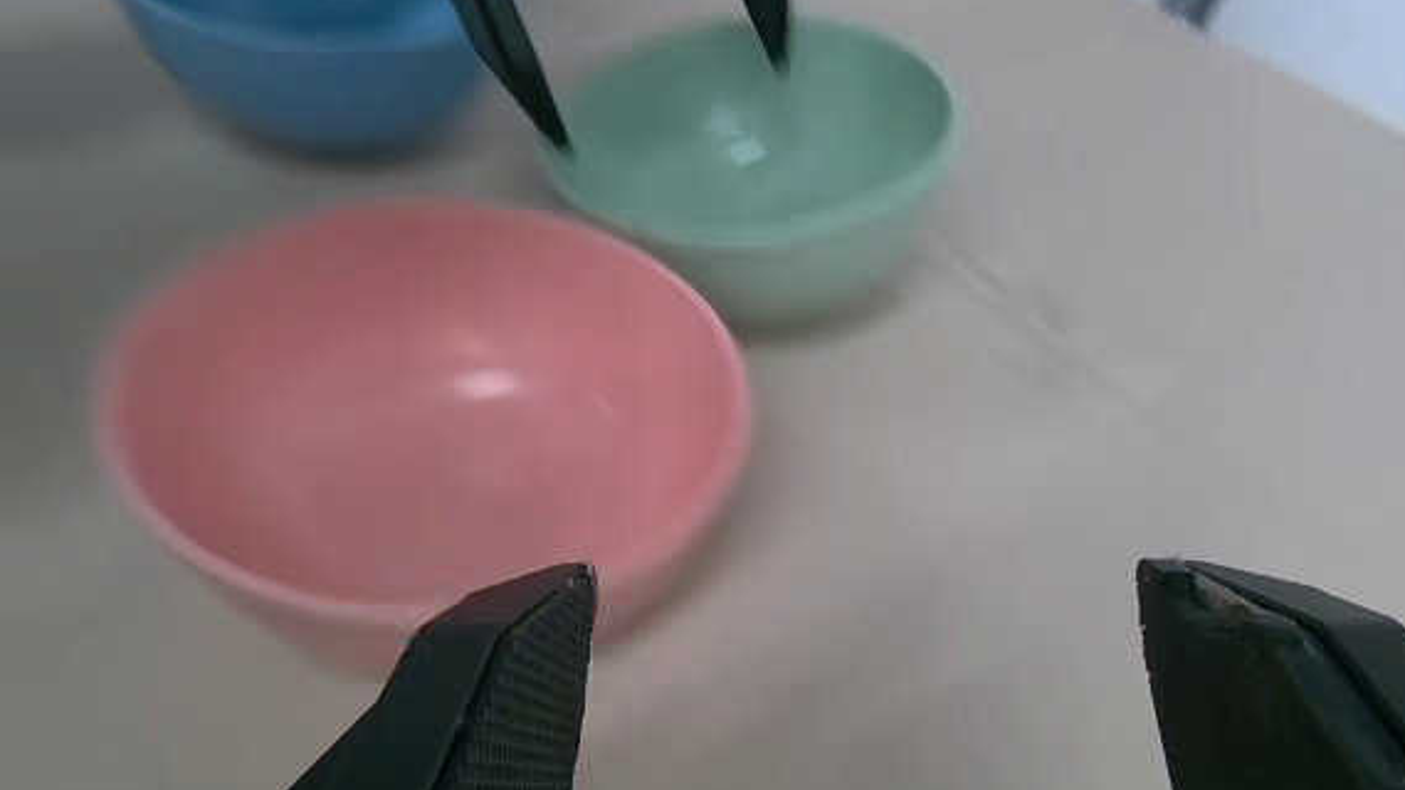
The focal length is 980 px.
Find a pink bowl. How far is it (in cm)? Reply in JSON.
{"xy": [423, 413], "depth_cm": 27.6}
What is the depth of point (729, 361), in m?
0.25
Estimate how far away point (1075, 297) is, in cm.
39.1
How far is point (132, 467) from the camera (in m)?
0.19
